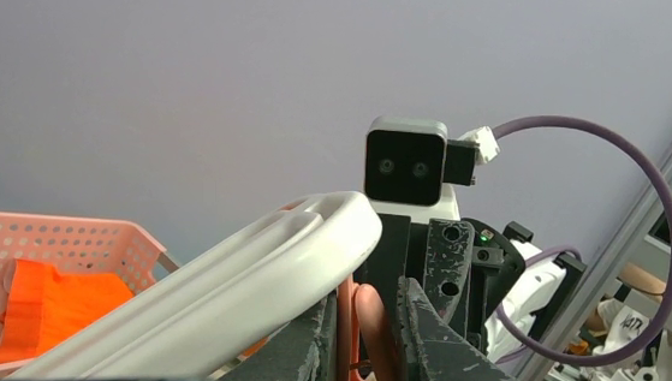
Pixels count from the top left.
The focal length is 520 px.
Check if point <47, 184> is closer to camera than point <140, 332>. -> No
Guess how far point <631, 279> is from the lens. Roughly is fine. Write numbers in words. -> Thirty-one inches
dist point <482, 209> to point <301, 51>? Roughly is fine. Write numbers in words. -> Thirteen inches
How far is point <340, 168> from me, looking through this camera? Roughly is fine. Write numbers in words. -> Twenty-eight inches
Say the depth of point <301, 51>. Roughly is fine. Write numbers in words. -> Twenty-seven inches
